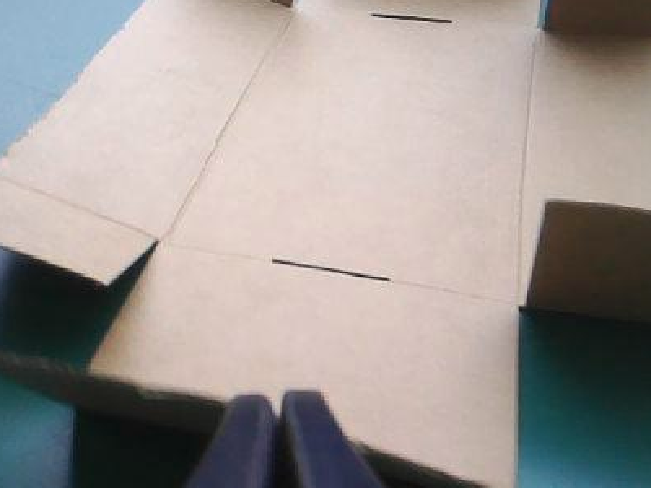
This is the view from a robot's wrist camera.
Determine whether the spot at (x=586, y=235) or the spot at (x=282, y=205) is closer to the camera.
the spot at (x=586, y=235)
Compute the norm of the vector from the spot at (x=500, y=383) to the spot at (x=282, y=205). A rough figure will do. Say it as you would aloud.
fifteen centimetres
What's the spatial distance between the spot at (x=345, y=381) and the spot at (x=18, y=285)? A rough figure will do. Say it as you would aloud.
seventeen centimetres
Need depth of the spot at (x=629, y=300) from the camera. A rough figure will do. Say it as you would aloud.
thirty-eight centimetres
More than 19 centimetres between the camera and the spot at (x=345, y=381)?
yes
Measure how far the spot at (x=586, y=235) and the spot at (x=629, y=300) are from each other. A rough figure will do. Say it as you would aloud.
four centimetres
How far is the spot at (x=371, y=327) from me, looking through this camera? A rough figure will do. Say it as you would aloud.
thirty-seven centimetres
